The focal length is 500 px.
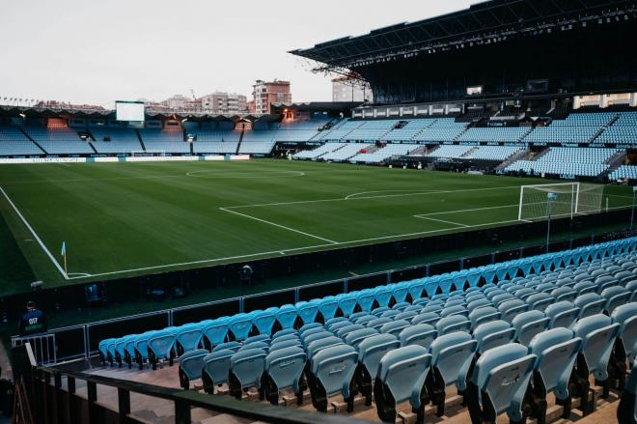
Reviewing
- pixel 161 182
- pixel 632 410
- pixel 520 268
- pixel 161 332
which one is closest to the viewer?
pixel 632 410

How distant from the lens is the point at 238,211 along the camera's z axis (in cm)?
3238

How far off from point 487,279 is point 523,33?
180ft

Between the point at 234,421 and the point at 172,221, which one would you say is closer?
the point at 234,421

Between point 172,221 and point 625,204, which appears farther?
point 625,204

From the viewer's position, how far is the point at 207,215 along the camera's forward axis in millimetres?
30531

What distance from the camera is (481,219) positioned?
1185 inches

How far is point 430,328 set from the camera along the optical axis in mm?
7461

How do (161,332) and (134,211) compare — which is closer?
(161,332)

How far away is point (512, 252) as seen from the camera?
19719 mm

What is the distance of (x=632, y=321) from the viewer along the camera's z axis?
6781mm

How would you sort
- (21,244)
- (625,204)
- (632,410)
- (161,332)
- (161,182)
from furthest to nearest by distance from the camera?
1. (161,182)
2. (625,204)
3. (21,244)
4. (161,332)
5. (632,410)

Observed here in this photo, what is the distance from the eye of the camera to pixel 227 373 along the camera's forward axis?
25.2 ft

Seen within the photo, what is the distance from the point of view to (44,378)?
5.85 metres

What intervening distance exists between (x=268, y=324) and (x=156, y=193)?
32104 millimetres

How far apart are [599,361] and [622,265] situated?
871 cm

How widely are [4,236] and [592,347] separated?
89.2 feet

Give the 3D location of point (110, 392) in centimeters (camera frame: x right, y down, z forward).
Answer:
(-331, 287, 798)

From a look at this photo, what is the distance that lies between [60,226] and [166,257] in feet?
32.9

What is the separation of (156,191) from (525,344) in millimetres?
38530

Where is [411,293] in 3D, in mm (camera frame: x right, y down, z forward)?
(2568, 2236, 13812)

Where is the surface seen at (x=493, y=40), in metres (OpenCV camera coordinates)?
(22.62, -22.19, 64.69)

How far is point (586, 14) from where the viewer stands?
55562 millimetres
